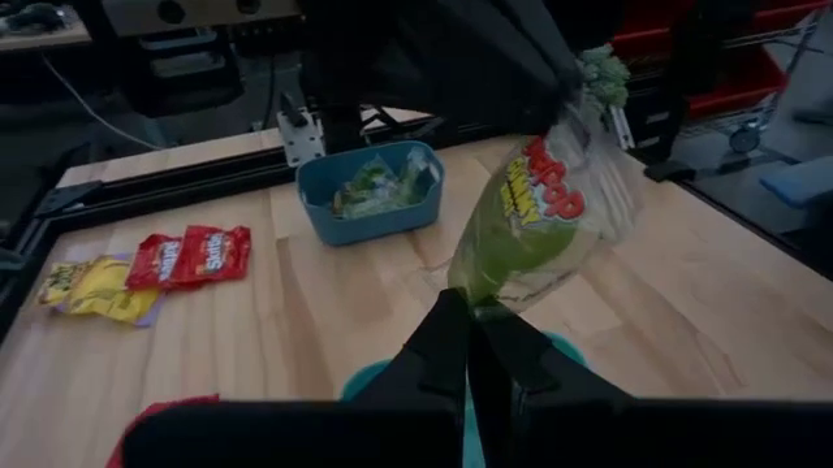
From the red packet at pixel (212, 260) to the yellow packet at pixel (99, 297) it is 0.10 m.
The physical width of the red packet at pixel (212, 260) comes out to 0.07 m.
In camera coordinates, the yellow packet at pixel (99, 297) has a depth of 0.38 m.
